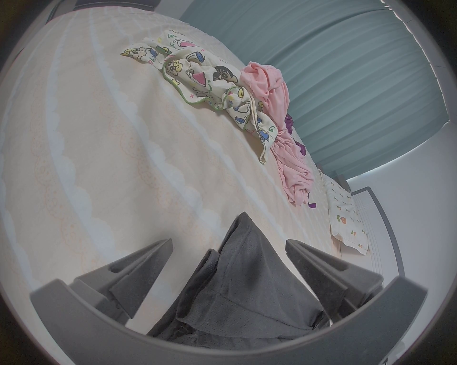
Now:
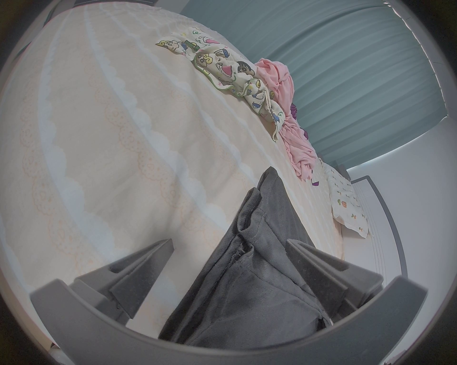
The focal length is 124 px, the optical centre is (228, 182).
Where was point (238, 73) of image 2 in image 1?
[214, 81]
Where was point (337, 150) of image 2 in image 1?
[337, 160]
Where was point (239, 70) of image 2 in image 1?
[217, 78]
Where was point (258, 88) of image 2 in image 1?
[241, 98]
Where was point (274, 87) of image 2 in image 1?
[263, 96]
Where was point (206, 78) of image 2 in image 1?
[175, 89]
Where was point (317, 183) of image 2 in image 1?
[314, 204]
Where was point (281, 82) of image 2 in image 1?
[272, 90]
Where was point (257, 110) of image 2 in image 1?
[241, 126]
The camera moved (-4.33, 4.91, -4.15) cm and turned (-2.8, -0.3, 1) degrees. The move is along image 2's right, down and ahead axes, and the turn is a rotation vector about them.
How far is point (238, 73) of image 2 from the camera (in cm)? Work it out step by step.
Match in image 1: (214, 81)
Lens distortion: too large to triangulate
Depth ~ 19.5 cm
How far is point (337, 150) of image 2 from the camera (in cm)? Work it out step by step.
Match in image 1: (337, 160)
Lens distortion: too large to triangulate
Depth ~ 117.0 cm
